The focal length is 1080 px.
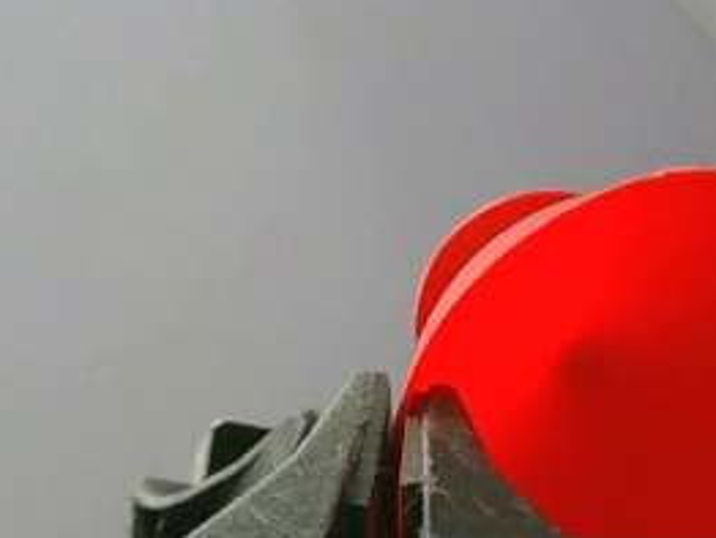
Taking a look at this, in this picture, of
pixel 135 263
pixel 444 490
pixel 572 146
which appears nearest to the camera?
pixel 444 490

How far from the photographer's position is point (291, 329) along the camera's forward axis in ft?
2.57

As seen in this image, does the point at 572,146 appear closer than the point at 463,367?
No

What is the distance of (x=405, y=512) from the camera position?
0.333ft

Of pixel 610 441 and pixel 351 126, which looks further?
pixel 351 126

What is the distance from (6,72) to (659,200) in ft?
2.33

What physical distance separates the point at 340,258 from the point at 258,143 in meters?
0.10

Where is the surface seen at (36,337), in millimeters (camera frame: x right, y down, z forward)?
(-218, 47, 756)

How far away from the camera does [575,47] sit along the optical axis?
845 mm

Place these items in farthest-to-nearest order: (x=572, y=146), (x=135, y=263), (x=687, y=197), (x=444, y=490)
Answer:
1. (x=572, y=146)
2. (x=135, y=263)
3. (x=687, y=197)
4. (x=444, y=490)

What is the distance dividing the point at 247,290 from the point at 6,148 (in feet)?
0.63

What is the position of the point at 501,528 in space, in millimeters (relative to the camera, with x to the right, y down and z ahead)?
(12, 22, 92)

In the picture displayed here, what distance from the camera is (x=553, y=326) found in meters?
0.14

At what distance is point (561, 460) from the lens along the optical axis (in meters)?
0.14

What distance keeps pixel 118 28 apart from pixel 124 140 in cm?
8.2

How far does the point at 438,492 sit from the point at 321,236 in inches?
27.38

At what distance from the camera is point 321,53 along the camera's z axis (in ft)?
2.66

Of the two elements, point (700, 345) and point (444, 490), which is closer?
point (444, 490)

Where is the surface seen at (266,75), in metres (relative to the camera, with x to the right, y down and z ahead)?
(-0.066, -0.143, 0.801)

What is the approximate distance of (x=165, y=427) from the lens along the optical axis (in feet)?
2.50

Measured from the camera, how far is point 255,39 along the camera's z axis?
0.80 metres

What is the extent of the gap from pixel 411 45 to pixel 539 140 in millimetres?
124

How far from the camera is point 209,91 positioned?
79.3 centimetres
